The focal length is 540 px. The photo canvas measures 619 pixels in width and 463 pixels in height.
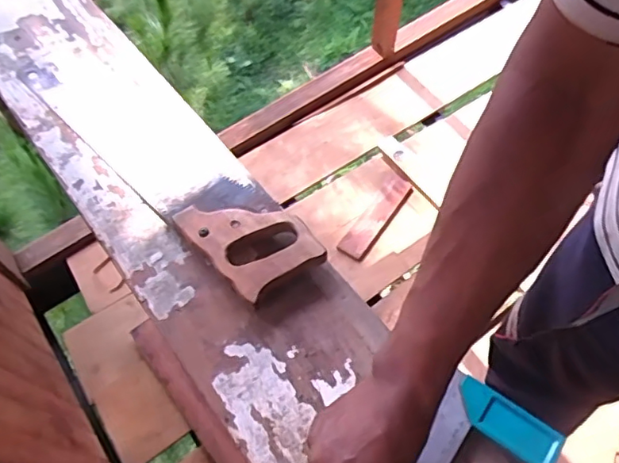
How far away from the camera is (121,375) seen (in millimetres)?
1190

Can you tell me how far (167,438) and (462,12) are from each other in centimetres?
146.3

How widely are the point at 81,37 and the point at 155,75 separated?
137 millimetres

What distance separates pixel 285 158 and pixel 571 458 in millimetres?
957

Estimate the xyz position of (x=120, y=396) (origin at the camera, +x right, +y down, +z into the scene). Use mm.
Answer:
(-405, 353, 1164)

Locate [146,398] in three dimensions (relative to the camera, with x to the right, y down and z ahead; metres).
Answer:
(-0.349, 0.357, 1.163)

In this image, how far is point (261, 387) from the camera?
1.729 feet

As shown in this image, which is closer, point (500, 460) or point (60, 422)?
point (500, 460)

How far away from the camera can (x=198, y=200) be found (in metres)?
0.617

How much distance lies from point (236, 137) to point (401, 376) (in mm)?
1190

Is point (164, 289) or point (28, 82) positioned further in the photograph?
point (28, 82)

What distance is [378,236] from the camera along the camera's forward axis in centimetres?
133.0

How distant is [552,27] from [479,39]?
1454 millimetres

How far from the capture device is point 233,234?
580 mm

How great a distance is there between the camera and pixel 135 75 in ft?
2.422

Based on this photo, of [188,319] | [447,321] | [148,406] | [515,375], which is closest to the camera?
[447,321]

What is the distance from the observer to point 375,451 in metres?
0.384

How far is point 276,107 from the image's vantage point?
1.515 meters

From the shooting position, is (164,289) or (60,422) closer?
(164,289)

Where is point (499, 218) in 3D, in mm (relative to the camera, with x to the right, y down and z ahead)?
(120, -8, 343)

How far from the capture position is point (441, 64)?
5.295 ft

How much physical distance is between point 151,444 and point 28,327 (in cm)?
36.5

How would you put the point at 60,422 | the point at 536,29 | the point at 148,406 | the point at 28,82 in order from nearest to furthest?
1. the point at 536,29
2. the point at 28,82
3. the point at 60,422
4. the point at 148,406
